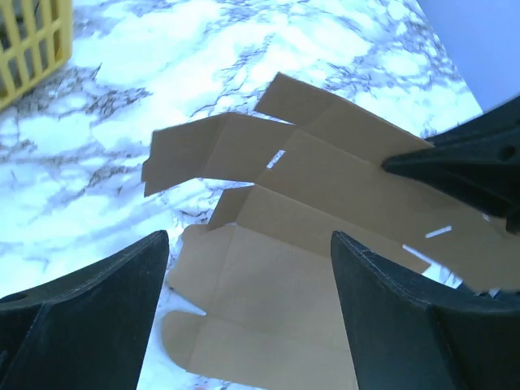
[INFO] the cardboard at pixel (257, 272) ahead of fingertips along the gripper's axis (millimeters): 71
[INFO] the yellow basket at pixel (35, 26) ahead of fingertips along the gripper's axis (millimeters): 170
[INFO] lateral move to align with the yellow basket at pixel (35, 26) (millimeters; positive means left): 164
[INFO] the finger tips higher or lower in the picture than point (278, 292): higher
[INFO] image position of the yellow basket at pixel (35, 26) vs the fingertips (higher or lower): higher
